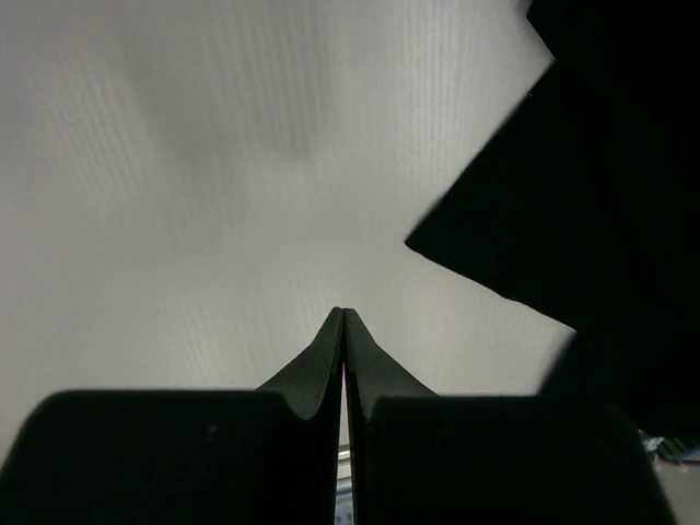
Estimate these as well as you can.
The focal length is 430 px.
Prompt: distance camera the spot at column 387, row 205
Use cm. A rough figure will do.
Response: 22

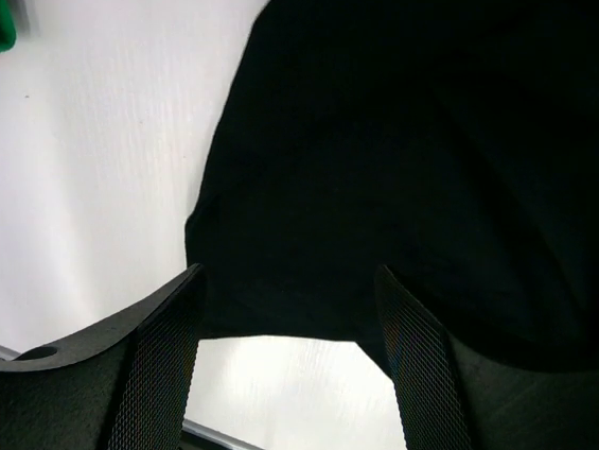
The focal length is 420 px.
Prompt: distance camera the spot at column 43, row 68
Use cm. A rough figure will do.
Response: 24

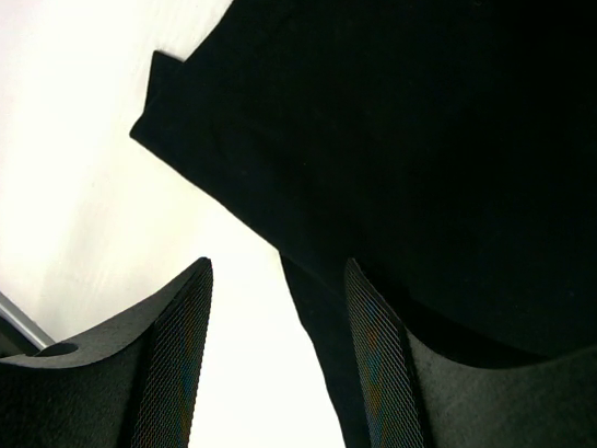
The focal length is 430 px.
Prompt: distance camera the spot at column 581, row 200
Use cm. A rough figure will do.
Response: 15

